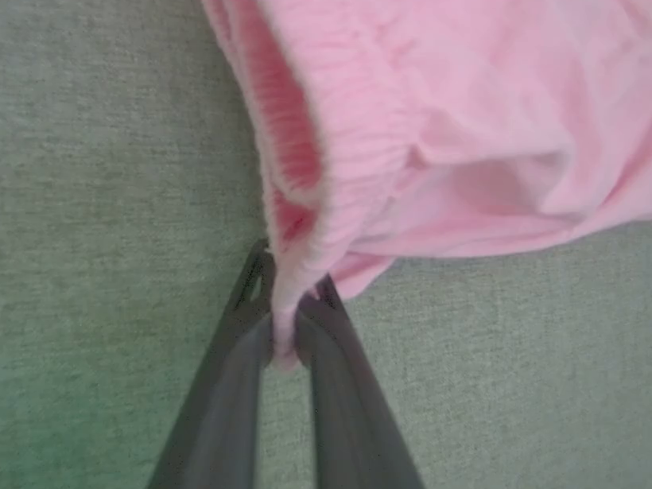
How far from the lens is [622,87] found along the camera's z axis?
17.7cm

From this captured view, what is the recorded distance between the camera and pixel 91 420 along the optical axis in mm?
90

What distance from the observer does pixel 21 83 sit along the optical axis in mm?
82

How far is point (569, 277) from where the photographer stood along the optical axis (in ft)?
0.560

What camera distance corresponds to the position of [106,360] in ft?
0.300

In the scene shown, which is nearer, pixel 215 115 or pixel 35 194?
pixel 35 194

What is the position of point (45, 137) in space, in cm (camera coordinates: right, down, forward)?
(-6.8, -2.6, 8.5)

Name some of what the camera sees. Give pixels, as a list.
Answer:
- ribbed waistband (337, 110)

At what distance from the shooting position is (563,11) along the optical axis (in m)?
0.156

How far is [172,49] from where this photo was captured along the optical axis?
99 mm

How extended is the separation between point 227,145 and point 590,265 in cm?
15.9

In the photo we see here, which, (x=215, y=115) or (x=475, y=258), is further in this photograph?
(x=475, y=258)

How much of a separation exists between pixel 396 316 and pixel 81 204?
9.8 cm

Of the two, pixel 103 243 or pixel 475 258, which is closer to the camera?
pixel 103 243

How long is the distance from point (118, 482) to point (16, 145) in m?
0.087

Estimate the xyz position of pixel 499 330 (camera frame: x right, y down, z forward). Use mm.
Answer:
(62, 31, 152)

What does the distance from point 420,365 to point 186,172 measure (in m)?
0.097

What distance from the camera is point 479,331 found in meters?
0.148
